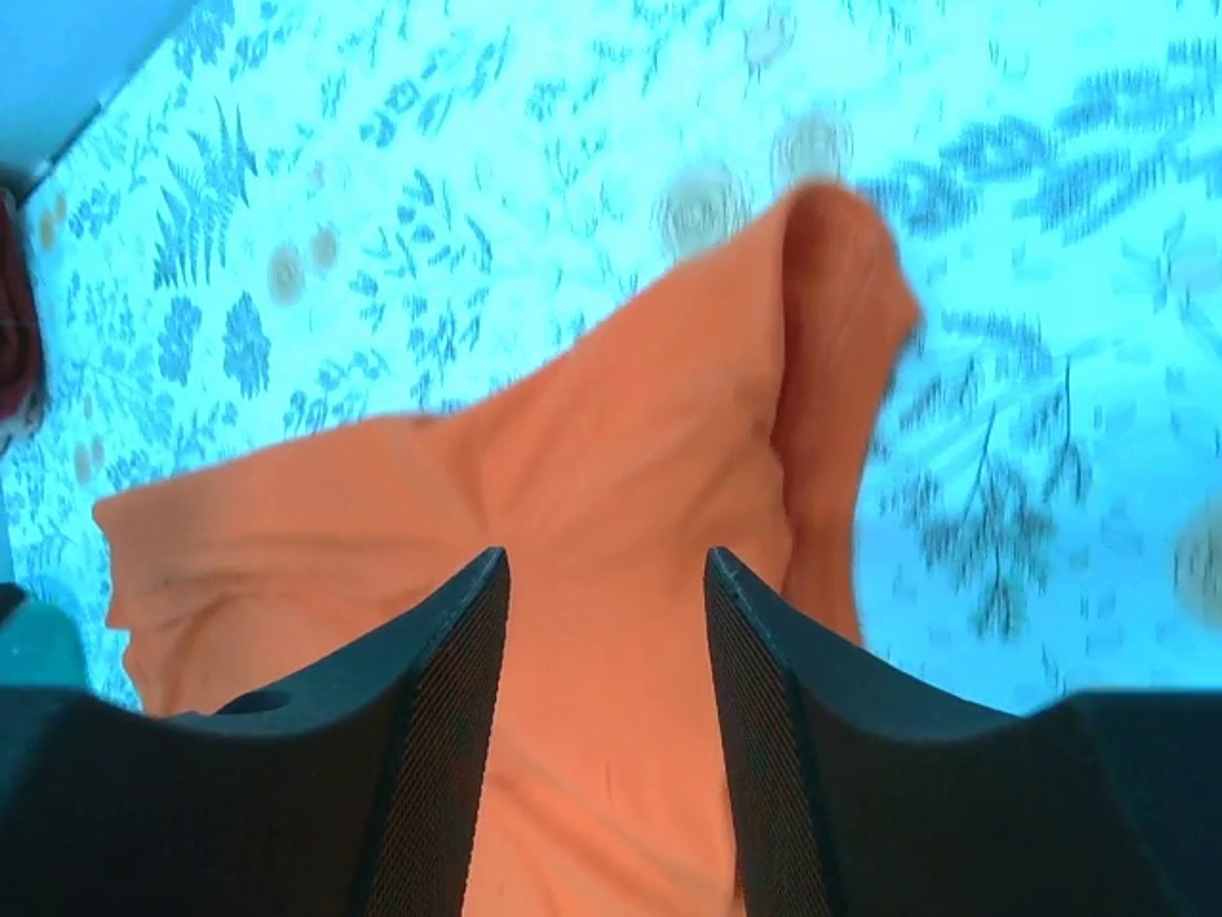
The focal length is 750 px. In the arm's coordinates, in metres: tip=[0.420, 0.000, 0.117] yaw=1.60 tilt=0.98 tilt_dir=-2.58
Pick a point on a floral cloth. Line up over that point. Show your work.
Floral cloth: at (340, 211)
Going straight down, the gripper lands at: (804, 511)
Gap right in the image ~ -0.247 m
Gap up in the image ~ 0.130 m
Image right, in the arm's axes = (cos(yaw), sin(yaw)) = (cos(1.60), sin(1.60)) = (-0.029, 1.000)
Image up, in the arm's axes = (-sin(yaw), cos(yaw)) = (-1.000, -0.029)
Move = gap right * image right + gap up * image up = -0.247 * (-0.029, 1.000) + 0.130 * (-1.000, -0.029) = (-0.123, -0.251) m
New position = tip + move = (0.420, 0.000) + (-0.123, -0.251) = (0.297, -0.251) m
Length of the move = sqrt((-0.123)**2 + (-0.251)**2) = 0.280 m
Lined up to begin with (within 0.02 m)? 0.280 >= 0.02, so no
